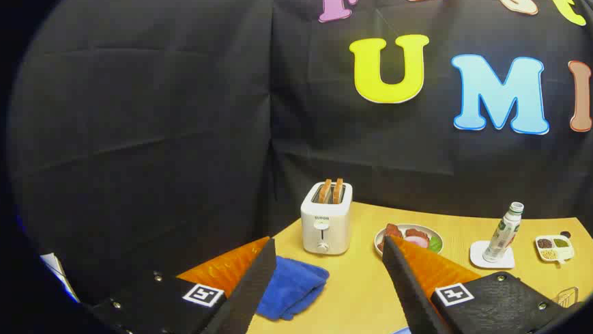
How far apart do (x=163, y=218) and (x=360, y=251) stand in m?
0.787

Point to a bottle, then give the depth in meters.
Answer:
[503,231], 0.355 meters

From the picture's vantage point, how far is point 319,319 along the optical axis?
33.3 centimetres

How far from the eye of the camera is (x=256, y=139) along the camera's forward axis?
3.819 feet

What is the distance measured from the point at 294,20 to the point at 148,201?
123.3 centimetres

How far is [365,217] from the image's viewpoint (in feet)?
2.362

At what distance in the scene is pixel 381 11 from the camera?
0.682 meters

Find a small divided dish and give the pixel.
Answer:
[553, 247]

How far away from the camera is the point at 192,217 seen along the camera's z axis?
929mm

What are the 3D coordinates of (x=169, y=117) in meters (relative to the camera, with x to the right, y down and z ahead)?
(-0.523, -0.215, 0.782)

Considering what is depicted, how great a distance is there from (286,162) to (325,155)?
0.252 meters

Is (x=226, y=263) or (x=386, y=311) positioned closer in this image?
(x=226, y=263)

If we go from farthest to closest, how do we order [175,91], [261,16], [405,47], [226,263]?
[261,16]
[175,91]
[405,47]
[226,263]

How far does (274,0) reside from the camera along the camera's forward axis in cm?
101.5

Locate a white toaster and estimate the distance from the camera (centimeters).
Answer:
(326,218), 51.5 centimeters

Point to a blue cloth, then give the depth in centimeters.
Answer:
[291,287], 35.0 centimeters

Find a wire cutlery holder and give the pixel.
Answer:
(567, 295)

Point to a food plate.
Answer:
[410,238]

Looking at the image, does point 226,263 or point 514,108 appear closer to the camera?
point 226,263

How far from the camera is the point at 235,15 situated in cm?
85.5

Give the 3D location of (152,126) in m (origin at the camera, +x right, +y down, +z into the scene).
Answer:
(-0.572, -0.166, 0.731)

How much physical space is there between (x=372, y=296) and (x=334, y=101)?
0.826 meters

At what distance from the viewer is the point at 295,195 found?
3.764 ft
